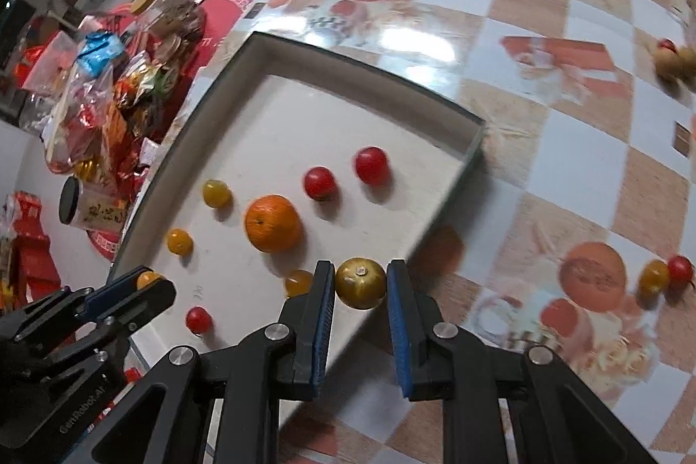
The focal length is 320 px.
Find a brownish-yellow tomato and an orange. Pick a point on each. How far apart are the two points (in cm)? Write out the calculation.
Brownish-yellow tomato: pixel (361, 283), depth ≈ 11.4 cm
Orange: pixel (272, 224), depth ≈ 18.6 cm
Gap across the image ≈ 5.5 cm
Depth gap = 18.6 − 11.4 = 7.2 cm
Total distance = √(gap across the image² + depth gap²) = √(5.5² + 7.2²) = 9.1 cm
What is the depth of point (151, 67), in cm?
57.4
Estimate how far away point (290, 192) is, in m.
0.222
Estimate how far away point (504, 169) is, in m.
0.185
